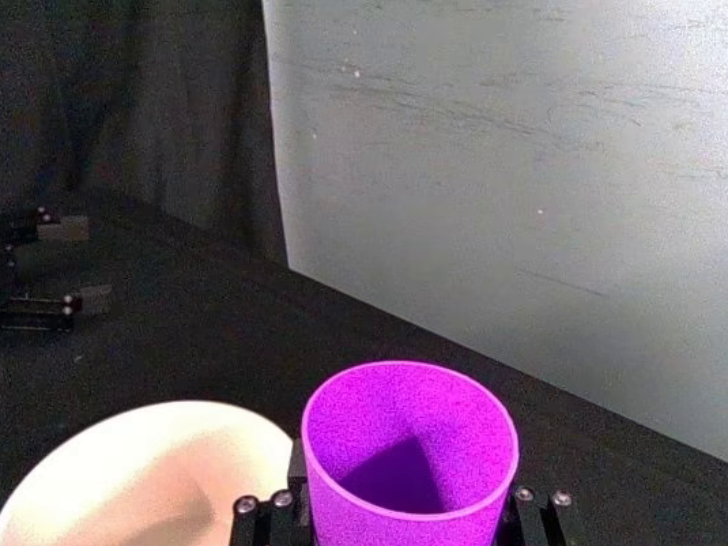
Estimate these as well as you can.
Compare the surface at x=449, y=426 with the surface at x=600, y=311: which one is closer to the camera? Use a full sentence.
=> The surface at x=449, y=426 and the surface at x=600, y=311 differ in depth, and the closer of them is the surface at x=449, y=426.
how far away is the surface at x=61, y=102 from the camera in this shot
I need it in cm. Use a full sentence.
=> From the lens, the surface at x=61, y=102 is about 78 centimetres away.
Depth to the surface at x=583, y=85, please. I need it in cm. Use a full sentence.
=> Relative to the camera, the surface at x=583, y=85 sits at a depth of 63 centimetres.
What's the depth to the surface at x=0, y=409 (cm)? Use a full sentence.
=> The depth of the surface at x=0, y=409 is 40 centimetres.
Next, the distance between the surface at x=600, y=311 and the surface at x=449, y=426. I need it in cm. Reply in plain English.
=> Straight-line distance, the surface at x=600, y=311 to the surface at x=449, y=426: 63 centimetres.
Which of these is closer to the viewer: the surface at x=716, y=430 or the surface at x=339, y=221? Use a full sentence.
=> The nearer to the camera, of the surface at x=716, y=430 and the surface at x=339, y=221, is the surface at x=716, y=430.
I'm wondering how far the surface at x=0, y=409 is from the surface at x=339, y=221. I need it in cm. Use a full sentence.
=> A string stretched from the surface at x=339, y=221 to the surface at x=0, y=409 would measure 63 centimetres.
